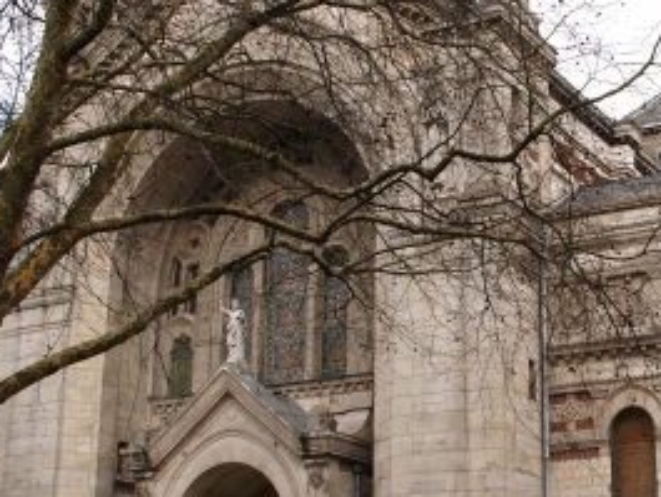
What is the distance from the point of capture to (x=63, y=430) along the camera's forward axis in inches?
1191

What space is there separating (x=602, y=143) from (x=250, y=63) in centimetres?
2165

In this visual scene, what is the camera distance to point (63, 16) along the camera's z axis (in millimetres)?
10485

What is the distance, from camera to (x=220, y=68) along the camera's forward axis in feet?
37.8

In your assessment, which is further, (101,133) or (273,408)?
(273,408)

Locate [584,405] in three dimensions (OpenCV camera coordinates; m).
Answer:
(4.72, 2.93, 26.08)

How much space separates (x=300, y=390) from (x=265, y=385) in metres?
0.80

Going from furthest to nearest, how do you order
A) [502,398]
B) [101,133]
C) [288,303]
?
[288,303]
[502,398]
[101,133]

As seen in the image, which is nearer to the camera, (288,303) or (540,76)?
(540,76)

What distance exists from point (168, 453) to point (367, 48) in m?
18.7

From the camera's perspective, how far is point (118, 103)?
14443 mm

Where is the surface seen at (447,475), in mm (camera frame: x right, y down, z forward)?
(2038, 3935, 24583)

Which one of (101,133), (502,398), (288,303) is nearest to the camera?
(101,133)

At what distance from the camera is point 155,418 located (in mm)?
31762

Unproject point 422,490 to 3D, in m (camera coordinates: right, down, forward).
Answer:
(1.62, 4.23, 24.88)

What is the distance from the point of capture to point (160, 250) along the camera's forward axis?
3257 cm

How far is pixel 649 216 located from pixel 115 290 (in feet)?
40.7

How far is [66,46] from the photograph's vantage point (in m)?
10.1

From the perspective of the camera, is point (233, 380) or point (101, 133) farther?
point (233, 380)

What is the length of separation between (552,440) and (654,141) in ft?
69.9

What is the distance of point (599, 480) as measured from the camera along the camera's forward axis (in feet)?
83.7

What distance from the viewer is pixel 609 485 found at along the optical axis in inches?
1001

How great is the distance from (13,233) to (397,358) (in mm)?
16202
